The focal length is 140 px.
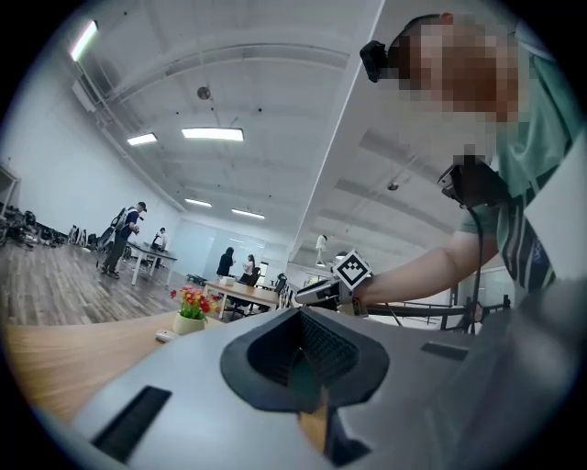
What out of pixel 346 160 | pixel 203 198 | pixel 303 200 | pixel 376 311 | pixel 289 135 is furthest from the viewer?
pixel 203 198

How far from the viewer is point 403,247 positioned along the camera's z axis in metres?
5.594

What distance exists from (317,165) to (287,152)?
784mm

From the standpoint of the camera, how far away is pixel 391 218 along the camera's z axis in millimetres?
4241

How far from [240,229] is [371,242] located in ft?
19.148

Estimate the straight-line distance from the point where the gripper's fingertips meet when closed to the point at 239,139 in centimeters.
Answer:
244.5

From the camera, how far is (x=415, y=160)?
2.053 m

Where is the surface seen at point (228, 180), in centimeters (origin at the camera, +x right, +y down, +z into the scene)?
(-234.6, -200.1, 441.6)

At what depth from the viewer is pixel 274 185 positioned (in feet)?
14.029

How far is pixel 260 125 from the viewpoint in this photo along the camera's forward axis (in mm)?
2323

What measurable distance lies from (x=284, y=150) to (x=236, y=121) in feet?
4.040

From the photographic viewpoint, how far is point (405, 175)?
98.25 inches

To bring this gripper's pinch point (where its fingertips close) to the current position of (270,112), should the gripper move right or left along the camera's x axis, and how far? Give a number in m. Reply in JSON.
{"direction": "left", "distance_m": 0.473}

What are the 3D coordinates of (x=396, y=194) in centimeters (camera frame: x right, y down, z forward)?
(278.2, -118.1, 322.8)

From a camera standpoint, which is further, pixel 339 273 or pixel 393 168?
pixel 393 168

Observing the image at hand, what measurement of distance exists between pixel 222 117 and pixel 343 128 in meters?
2.844

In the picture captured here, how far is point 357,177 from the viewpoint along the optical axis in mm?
3151

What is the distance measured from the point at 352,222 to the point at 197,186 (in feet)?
20.844

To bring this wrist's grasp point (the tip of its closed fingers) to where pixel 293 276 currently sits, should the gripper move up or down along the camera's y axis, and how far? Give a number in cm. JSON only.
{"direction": "down", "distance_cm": 163.5}

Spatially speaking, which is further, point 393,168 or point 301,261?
point 301,261

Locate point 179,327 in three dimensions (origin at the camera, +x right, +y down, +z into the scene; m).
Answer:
(-0.416, 0.324, 0.356)

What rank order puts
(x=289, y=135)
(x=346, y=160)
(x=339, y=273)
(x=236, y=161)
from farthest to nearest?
1. (x=236, y=161)
2. (x=289, y=135)
3. (x=346, y=160)
4. (x=339, y=273)

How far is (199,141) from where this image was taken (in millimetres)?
2825

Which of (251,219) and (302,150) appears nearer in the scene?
(302,150)

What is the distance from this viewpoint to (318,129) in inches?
87.54

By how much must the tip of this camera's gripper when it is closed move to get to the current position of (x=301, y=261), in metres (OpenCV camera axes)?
(0.261, 1.049, 6.128)

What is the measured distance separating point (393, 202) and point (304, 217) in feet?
9.903
